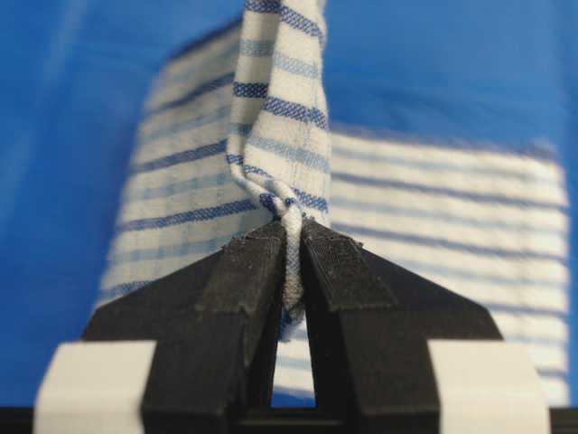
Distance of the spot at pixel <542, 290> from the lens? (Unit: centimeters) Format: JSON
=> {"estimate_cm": 26.3}
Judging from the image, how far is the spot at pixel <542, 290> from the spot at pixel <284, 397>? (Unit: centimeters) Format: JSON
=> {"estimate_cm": 12.7}
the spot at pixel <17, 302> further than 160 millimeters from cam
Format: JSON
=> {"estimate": true}
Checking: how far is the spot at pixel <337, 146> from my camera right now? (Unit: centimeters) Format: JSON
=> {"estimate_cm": 29.2}
